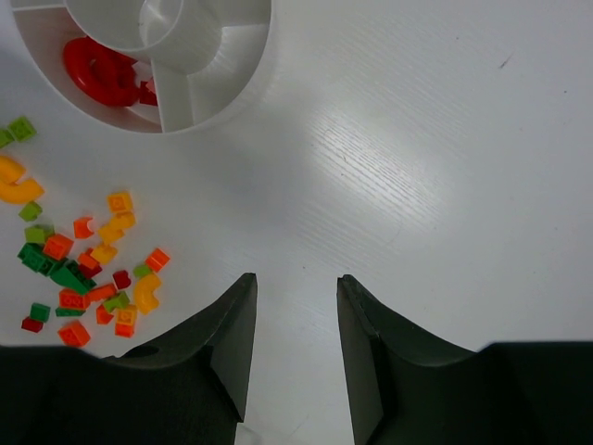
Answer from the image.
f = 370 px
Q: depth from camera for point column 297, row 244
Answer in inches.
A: Around 13 inches.
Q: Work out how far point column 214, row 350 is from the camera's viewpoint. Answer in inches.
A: Around 3 inches.
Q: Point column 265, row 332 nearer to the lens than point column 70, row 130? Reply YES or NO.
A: NO.
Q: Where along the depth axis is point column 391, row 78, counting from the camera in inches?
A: Around 12 inches.
